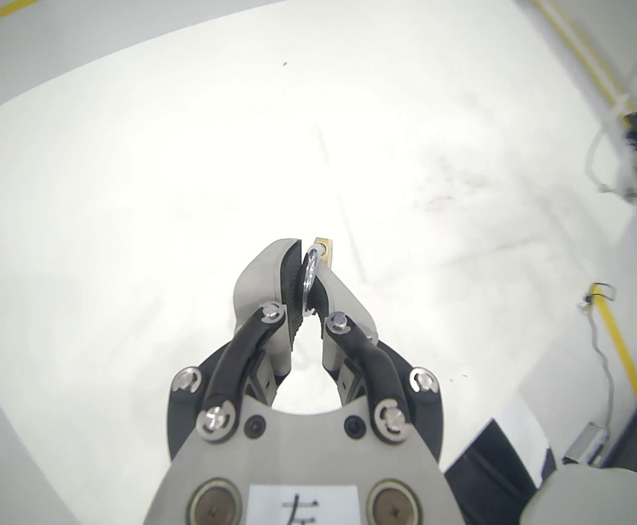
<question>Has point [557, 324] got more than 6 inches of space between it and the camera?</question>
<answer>Yep</answer>
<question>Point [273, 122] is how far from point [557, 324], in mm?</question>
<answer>Best guess: 473 millimetres.</answer>
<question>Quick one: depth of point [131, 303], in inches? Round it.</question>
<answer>Roughly 8 inches.</answer>
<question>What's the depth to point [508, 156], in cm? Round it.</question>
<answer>33 centimetres.</answer>
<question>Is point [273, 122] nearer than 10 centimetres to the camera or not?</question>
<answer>Nope</answer>
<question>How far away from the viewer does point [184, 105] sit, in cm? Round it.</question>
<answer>Its depth is about 24 centimetres.</answer>
